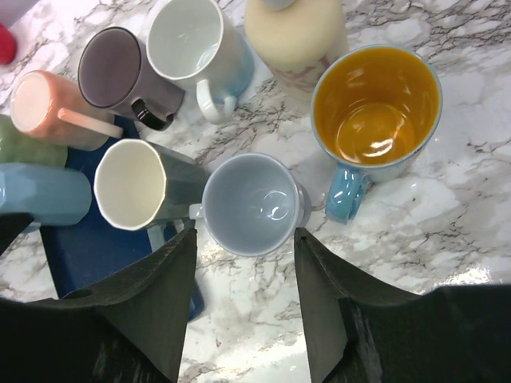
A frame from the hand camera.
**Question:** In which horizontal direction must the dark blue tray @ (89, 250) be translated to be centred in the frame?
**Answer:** right

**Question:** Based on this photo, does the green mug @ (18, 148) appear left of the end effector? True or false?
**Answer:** true

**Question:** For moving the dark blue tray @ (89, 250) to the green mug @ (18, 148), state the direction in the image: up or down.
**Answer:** up

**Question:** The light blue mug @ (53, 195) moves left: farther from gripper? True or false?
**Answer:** true

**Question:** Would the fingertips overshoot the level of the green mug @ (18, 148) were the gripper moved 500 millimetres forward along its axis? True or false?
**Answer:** true

